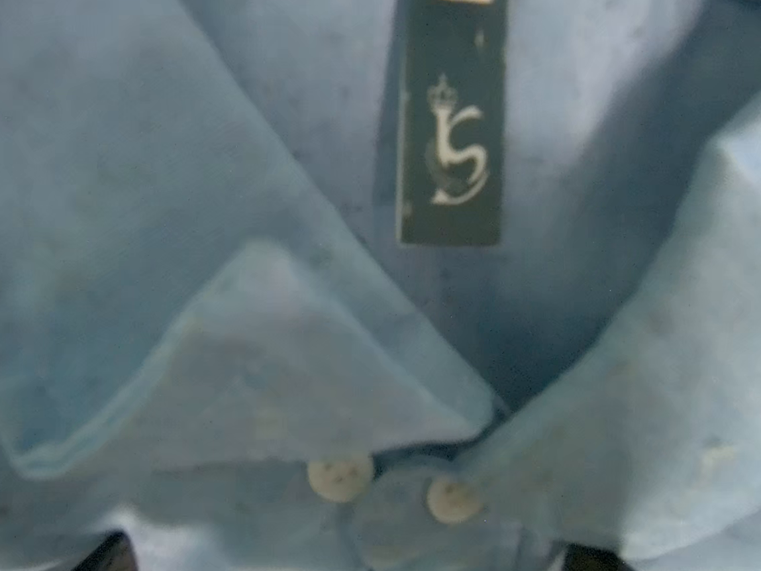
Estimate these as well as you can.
Compared with the fingertips, the shirt seen at (26,198) sits off to the side by 52 millimeters to the left.
Projected onto the approach axis, the distance from the fingertips to the shirt seen at (26,198) comes to 13 millimeters.
As shown by the wrist cam, the gripper reaches the shirt seen at (26,198) in aim by moving up.
